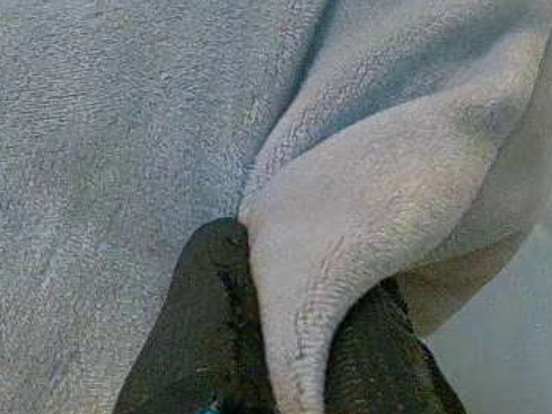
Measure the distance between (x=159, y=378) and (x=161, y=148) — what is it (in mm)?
51

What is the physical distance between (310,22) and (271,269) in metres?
0.06

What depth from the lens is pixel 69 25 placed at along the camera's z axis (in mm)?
107

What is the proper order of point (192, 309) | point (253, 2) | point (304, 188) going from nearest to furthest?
point (192, 309) → point (304, 188) → point (253, 2)

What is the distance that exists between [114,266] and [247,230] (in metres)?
0.02

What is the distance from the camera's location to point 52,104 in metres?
0.10

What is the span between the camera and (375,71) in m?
0.11

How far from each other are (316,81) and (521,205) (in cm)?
4.4

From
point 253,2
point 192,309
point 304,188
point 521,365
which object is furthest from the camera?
point 521,365

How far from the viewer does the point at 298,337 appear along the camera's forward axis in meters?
0.07

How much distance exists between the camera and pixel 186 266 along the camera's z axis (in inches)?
3.24

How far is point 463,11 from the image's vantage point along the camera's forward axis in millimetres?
115

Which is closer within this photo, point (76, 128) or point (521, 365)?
point (76, 128)

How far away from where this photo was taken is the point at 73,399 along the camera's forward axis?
0.09 m

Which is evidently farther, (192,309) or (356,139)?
(356,139)

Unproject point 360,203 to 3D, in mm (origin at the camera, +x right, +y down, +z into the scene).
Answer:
(10, 0, 82)

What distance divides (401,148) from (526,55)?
1.58 inches

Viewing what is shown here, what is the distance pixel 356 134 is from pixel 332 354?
0.142ft

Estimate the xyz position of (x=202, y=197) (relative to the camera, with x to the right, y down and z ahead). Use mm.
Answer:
(-12, -1, 106)

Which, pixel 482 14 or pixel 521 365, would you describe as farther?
pixel 521 365

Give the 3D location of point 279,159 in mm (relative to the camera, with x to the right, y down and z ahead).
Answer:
(0, -7, 103)

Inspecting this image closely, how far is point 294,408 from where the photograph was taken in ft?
0.21

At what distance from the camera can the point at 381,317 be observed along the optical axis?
70mm
